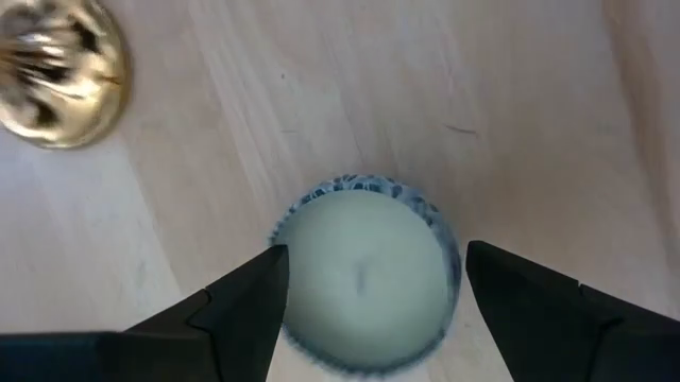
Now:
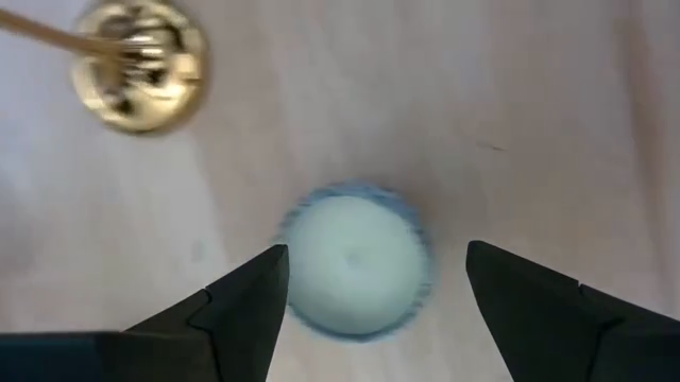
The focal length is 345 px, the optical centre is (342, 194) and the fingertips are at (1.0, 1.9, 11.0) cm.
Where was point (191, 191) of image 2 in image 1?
[128, 207]
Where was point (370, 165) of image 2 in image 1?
[329, 164]
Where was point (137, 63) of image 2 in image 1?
[45, 64]
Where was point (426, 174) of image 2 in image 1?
[398, 167]
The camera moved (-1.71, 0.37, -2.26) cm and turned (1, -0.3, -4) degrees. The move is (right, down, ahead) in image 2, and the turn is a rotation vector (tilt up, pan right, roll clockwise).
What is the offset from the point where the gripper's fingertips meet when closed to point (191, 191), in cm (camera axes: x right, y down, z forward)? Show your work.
Match in image 1: (128, 207)
Lens distortion: small
Corrected for the turn = (128, 207) rotated by (-1, 0.3, 4) degrees = (130, 198)
Shift in x = 130 - 191 = -61 px
Pixels from centre = 130 - 342 = -212 px
Depth = (focal length * move right - pixels from centre * move ahead) / shift = (345 * (-1.71) - (-212) * (-2.26)) / (-61) = (-589.95 - 479.12) / (-61) = -1069.07 / (-61) = 17.5 cm
Right of the camera = (x - centre x) * depth / focal length = (191 - 342) * 17.5 / 345 = -7.7 cm
Down from the camera = (y - centre y) * depth / focal length = (191 - 194) * 17.5 / 345 = -0.2 cm
From the fingertips = (right, down, depth) - fingertips = (-7.7, -0.2, 17.5) - (1.0, 1.9, 11.0) = (-8.7, -2.1, 6.5) cm
Would closing now pinch that exact spot? no
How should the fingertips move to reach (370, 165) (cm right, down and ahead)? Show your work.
Match in image 1: (329, 164)
Lens distortion: small
Corrected for the turn = (329, 164) rotated by (-1, 0.3, 4) degrees = (333, 169)
Shift in x = 333 - 370 = -37 px
Pixels from centre = 333 - 342 = -9 px
Depth = (focal length * move right - pixels from centre * move ahead) / shift = (345 * (-1.71) - (-9) * (-2.26)) / (-37) = (-589.95 - 20.34) / (-37) = -610.29 / (-37) = 16.5 cm
Right of the camera = (x - centre x) * depth / focal length = (370 - 342) * 16.5 / 345 = 1.3 cm
Down from the camera = (y - centre y) * depth / focal length = (165 - 194) * 16.5 / 345 = -1.4 cm
From the fingertips = (right, down, depth) - fingertips = (1.3, -1.4, 16.5) - (1.0, 1.9, 11.0) = (0.3, -3.3, 5.5) cm
Would closing now pinch that exact spot? no
